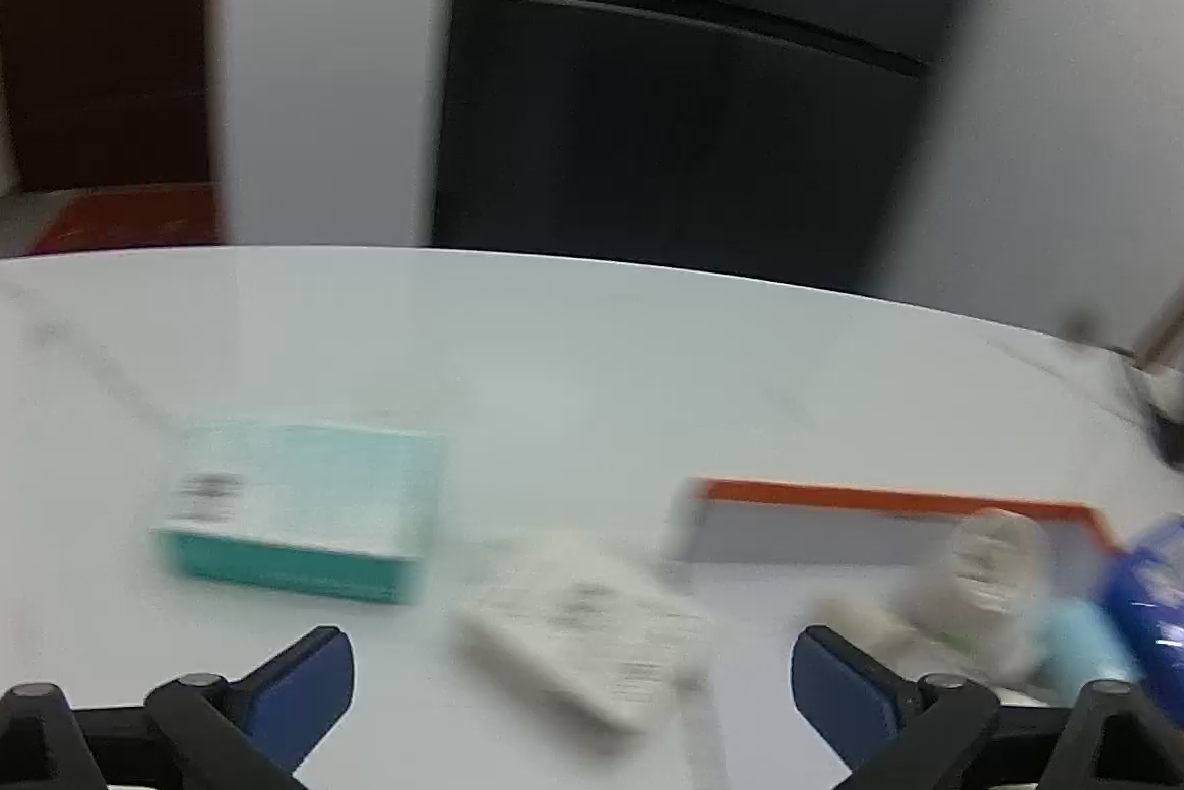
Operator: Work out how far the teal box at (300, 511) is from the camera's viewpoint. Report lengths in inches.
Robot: 11.0 inches from the camera.
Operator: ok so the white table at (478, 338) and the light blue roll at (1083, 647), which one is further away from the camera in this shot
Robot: Farther: the white table
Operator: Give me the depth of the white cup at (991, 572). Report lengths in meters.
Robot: It's roughly 0.297 meters from the lens.
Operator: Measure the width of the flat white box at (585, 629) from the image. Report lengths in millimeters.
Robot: 83 millimeters, roughly.
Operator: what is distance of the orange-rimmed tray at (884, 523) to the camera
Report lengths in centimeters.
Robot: Roughly 32.7 centimeters.
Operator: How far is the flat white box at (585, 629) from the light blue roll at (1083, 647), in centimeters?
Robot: roughly 22.3 centimeters
